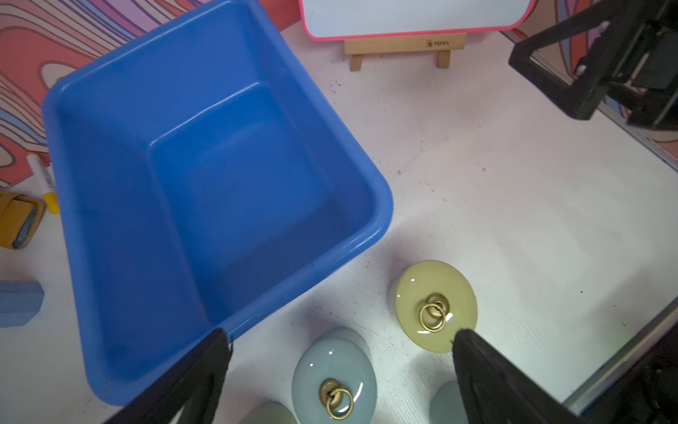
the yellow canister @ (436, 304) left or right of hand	Right
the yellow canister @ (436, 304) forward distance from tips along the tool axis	10 centimetres
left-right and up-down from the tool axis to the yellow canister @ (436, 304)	Right 9 centimetres, down 9 centimetres
